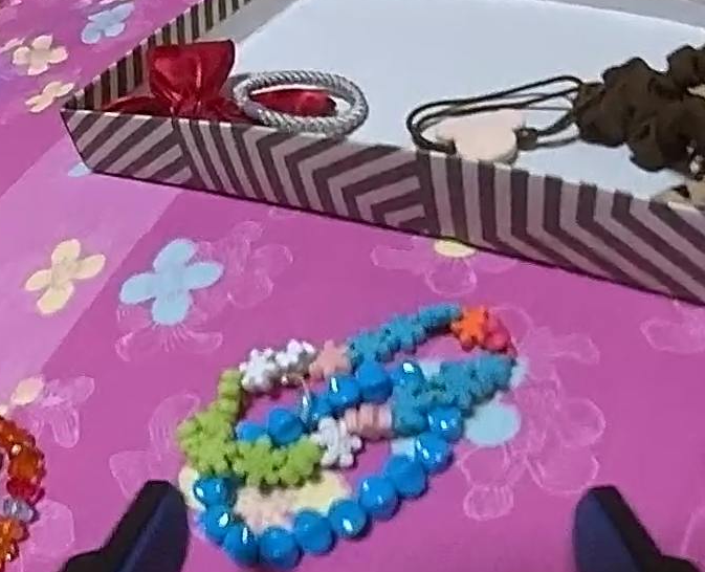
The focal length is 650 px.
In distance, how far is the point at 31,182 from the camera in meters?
0.301

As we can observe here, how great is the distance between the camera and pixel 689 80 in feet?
0.696

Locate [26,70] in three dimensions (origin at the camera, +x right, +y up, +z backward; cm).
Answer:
(-24.7, 16.6, -42.3)

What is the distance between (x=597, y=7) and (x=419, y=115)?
154mm

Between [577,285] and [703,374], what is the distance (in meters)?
0.049

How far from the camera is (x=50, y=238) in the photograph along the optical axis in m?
0.261

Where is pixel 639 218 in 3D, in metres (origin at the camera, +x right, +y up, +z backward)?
(0.080, 0.020, -0.166)

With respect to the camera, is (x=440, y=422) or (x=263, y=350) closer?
(x=440, y=422)

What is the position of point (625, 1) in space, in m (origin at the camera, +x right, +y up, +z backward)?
(0.155, 0.166, -0.319)

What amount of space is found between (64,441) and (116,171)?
142mm

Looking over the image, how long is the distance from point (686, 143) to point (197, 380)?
0.192 m

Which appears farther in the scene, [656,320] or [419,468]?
[656,320]

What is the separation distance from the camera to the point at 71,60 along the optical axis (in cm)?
41.7

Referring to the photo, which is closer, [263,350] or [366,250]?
[263,350]

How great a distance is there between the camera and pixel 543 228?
0.615 ft

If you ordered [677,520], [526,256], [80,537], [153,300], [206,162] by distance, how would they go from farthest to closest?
1. [206,162]
2. [153,300]
3. [526,256]
4. [80,537]
5. [677,520]

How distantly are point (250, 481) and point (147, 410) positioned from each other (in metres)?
0.049

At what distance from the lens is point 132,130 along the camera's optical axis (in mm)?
248

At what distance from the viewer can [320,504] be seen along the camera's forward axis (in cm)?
15.6

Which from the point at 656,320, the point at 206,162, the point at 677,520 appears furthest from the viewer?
the point at 206,162

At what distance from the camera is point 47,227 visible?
10.55 inches

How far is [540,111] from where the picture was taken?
26.2 cm

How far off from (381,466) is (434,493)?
0.016 metres
